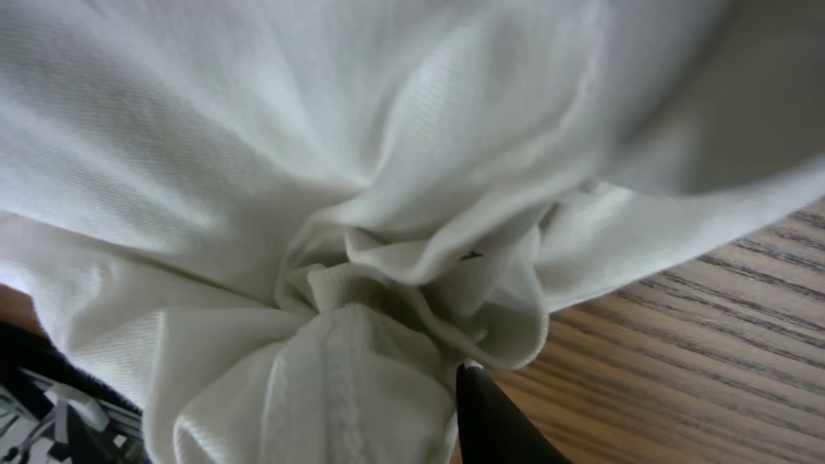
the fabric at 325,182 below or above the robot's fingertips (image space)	Above.
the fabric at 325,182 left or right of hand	Left.
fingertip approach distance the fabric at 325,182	3 centimetres.
